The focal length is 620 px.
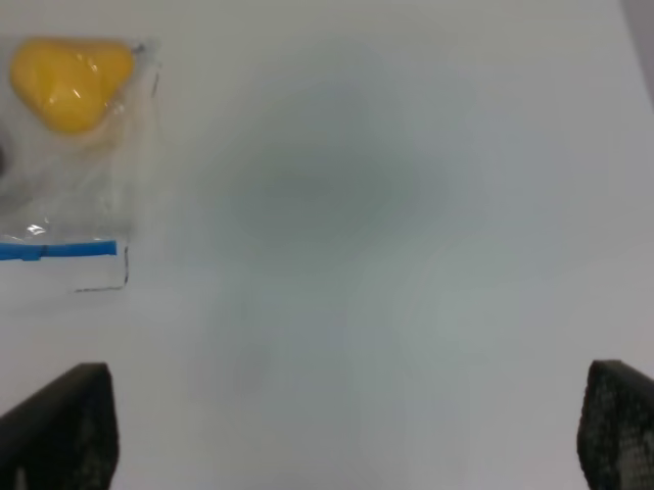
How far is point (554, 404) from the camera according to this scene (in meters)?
0.392

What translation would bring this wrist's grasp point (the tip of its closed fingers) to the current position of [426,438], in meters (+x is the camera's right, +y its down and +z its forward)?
(0.057, 0.089, 0.264)

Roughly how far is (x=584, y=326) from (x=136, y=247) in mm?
312

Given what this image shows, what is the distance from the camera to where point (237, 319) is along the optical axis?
0.421m

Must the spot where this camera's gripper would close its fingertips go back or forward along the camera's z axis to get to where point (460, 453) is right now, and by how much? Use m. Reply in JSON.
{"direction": "forward", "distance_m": 0.260}

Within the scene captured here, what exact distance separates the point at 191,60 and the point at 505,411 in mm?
367

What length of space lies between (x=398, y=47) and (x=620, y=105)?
0.184 m

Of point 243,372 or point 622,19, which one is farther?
point 622,19

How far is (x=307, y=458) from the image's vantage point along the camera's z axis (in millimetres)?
380

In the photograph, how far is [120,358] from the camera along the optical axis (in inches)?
16.18

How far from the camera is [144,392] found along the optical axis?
401 millimetres

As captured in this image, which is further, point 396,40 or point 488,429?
point 396,40

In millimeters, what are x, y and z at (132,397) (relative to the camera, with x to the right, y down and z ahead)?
(-125, 97, 399)

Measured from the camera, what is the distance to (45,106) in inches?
17.17

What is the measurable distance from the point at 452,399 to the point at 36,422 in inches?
12.92

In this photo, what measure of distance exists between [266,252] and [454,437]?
17.6 centimetres

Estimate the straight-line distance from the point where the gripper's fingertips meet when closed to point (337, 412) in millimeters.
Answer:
282

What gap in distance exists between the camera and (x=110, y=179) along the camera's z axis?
0.471 meters

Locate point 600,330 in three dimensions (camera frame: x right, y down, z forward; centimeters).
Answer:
(17.8, 5.5, 41.2)

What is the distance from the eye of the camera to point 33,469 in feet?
0.325

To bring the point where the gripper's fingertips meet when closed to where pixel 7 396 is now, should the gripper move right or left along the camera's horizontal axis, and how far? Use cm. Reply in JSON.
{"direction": "left", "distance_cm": 5.1}

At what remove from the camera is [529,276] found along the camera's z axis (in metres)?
0.431

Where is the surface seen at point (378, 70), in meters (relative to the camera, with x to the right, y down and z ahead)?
(0.041, -0.145, 0.516)

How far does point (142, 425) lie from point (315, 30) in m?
0.348
